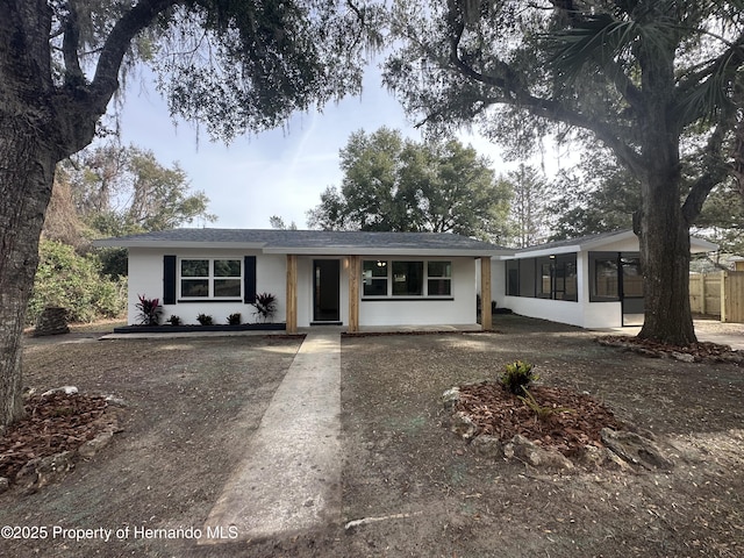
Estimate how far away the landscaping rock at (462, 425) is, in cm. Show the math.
Edges: (463, 412), (463, 439)
Physical span ≈ 26.7 cm
Span in pixels = 439 - 412 = 27 px
Focal length ≈ 320 px
Depth = focal length * physical span / span in pixels = 320 * 26.7 / 27 = 316.4 cm
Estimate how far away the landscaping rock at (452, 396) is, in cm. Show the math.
Edges: (452, 387), (452, 409)
Physical span ≈ 26.4 cm
Span in pixels = 409 - 387 = 22 px
Depth = focal length * physical span / span in pixels = 320 * 26.4 / 22 = 384.0 cm
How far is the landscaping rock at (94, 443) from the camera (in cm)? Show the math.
Edges: (80, 456), (113, 432)
Physical span ≈ 36.5 cm
Span in pixels = sqrt((113 - 80)^2 + (456 - 432)^2) = 41 px
Depth = focal length * physical span / span in pixels = 320 * 36.5 / 41 = 284.9 cm
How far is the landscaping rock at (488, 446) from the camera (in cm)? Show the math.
Edges: (470, 446), (501, 446)
Physical span ≈ 26.7 cm
Span in pixels = 501 - 470 = 31 px
Depth = focal length * physical span / span in pixels = 320 * 26.7 / 31 = 275.6 cm
